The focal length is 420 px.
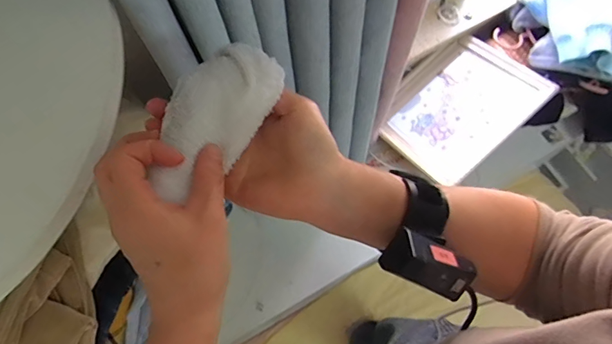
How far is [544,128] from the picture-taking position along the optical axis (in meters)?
1.118

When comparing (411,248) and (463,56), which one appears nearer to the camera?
(411,248)

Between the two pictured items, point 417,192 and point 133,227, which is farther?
point 417,192

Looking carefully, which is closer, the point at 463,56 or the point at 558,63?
the point at 558,63

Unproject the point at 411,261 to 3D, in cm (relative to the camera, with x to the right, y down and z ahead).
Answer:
(7.0, 5.9, 28.1)

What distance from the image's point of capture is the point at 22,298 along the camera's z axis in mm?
391

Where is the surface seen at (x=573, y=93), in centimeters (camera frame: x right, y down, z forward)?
(65.7, -19.3, 104.2)

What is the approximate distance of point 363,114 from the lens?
2.532 feet

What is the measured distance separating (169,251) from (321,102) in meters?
0.467

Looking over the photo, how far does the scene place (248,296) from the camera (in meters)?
1.016

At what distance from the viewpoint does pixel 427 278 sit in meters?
0.290

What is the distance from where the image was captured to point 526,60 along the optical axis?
3.478ft

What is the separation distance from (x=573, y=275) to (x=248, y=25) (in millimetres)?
377

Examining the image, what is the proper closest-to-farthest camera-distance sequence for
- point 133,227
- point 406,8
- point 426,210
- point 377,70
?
point 133,227, point 426,210, point 406,8, point 377,70

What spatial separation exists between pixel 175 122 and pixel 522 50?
1.032m

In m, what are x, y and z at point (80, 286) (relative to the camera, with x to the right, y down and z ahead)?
(-0.234, 0.119, 0.440)

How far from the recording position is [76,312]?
0.420 m

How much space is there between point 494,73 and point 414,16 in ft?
1.737

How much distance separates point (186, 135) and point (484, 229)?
23.6 centimetres

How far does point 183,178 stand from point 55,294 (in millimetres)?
248

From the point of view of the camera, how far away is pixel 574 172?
178.5 centimetres

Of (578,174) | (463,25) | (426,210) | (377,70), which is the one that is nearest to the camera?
(426,210)

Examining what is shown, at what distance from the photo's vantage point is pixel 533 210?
0.345 m
